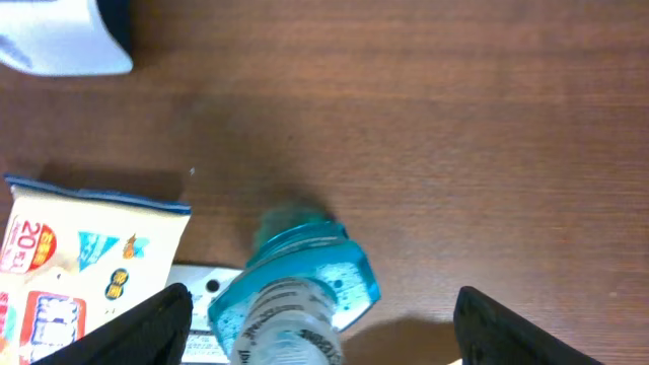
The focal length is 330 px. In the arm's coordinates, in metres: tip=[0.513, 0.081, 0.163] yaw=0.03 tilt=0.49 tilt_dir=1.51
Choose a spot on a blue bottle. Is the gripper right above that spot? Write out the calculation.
Blue bottle: pixel (326, 274)
Going straight down, the gripper lands at: (314, 256)
Error right in the image ≈ 0.007 m
Error up in the image ≈ -0.009 m
Image right, in the arm's axes = (cos(yaw), sin(yaw)) = (cos(0.03), sin(0.03)) = (1.000, 0.030)
Image up, in the arm's axes = (-sin(yaw), cos(yaw)) = (-0.030, 1.000)
Move = error right × image right + error up × image up = 0.007 × (1.000, 0.030) + (-0.009) × (-0.030, 1.000) = (0.007, -0.009) m
Goal = tip + move = (0.513, 0.081) + (0.007, -0.009) = (0.520, 0.072) m
Length of the move = √(0.007² + (-0.009)²) = 0.011 m
Lined up (within 0.02 m)? 0.011 < 0.02, so yes
